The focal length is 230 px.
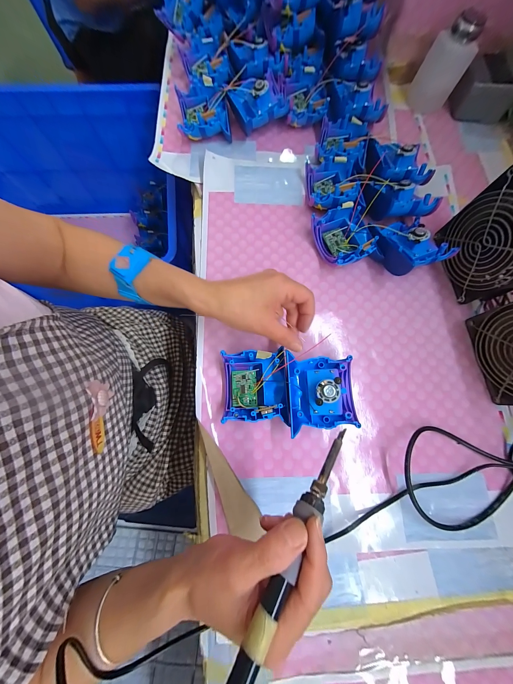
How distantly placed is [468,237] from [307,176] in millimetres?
244

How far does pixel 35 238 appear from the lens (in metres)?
0.234

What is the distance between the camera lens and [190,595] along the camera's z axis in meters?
0.169

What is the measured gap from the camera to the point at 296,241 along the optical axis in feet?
1.160

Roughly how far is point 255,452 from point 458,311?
0.350 metres

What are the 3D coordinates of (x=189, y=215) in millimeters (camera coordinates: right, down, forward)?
(-155, -290, 536)

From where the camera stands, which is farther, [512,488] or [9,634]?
[512,488]

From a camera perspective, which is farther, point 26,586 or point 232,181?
point 232,181

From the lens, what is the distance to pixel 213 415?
29.0 centimetres

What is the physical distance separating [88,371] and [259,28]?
59.5cm

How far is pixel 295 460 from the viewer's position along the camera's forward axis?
0.286 metres

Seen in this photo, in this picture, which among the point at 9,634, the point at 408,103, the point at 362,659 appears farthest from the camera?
the point at 408,103

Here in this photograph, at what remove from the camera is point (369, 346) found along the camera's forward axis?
32.4cm

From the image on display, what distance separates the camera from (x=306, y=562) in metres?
0.155

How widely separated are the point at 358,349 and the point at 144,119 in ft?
2.521

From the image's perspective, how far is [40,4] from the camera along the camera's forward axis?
726mm

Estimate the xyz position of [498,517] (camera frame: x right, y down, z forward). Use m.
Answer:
(0.286, 0.208, 0.275)

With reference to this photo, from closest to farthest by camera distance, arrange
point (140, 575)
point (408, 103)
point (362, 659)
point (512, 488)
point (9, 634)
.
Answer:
point (9, 634)
point (140, 575)
point (362, 659)
point (512, 488)
point (408, 103)

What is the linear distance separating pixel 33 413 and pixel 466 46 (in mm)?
713

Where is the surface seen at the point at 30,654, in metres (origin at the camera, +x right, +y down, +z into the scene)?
(-0.158, 0.218, 0.163)

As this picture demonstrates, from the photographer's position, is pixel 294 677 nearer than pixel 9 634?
No

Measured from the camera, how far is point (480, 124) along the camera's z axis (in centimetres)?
42.1

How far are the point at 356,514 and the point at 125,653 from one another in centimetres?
24.9
